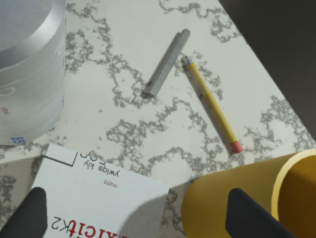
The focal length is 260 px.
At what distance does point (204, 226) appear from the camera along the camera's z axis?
0.17 meters

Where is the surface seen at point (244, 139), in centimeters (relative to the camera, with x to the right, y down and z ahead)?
(7.4, 1.8, 24.3)

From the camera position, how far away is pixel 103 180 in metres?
0.16

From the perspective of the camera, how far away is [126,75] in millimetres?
223

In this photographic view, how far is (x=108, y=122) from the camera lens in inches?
8.03

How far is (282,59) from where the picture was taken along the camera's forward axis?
1.51m

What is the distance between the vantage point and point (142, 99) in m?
0.22

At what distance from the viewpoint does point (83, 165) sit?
0.15 meters

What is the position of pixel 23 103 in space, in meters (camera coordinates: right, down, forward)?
(-0.064, -0.007, 0.117)

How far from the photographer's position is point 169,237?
192mm

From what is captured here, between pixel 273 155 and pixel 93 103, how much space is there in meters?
0.17

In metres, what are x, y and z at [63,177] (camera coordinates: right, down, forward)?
(-0.056, 0.034, 0.148)

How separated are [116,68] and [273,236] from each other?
17.4cm

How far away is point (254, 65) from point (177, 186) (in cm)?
14.7

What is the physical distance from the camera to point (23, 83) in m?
0.10
